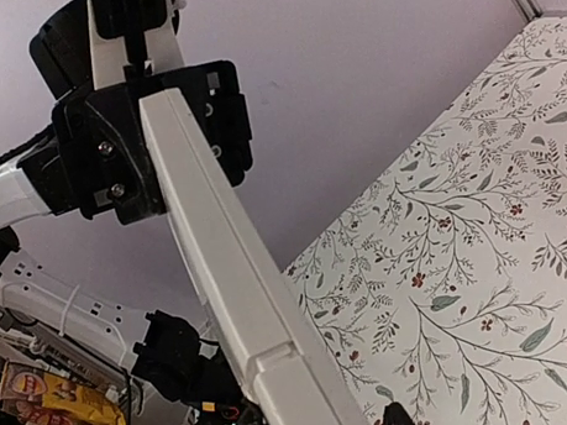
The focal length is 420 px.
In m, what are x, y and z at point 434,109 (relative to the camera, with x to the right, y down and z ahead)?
(0.250, -0.173, 0.659)

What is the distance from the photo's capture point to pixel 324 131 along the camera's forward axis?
642mm

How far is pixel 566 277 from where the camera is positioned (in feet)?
0.942

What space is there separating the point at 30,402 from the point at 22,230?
320 mm

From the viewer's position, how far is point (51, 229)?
61.9 cm

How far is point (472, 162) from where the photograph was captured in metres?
0.477

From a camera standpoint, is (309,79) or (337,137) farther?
(337,137)

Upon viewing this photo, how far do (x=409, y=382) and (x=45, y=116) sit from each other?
0.595 metres

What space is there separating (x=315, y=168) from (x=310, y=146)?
3.7cm

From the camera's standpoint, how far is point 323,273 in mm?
570

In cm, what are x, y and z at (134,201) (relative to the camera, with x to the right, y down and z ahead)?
(-7.0, -0.5, 18.8)

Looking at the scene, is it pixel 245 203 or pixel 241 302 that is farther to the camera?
pixel 245 203

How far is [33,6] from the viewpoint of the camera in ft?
1.623

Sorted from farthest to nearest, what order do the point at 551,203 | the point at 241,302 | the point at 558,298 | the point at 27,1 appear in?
the point at 27,1, the point at 551,203, the point at 558,298, the point at 241,302

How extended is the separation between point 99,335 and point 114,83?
1.116ft

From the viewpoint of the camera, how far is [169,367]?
17.81 inches

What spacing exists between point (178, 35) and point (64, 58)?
34.4 cm

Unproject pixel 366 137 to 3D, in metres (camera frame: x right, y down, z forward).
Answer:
(0.131, -0.119, 0.657)

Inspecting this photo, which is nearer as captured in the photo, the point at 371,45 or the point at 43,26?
the point at 43,26

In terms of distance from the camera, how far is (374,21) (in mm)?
592

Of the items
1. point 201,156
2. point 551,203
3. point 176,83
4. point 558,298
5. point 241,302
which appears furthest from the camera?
point 551,203

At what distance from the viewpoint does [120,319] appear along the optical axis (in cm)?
45.9

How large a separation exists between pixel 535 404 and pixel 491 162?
294 millimetres
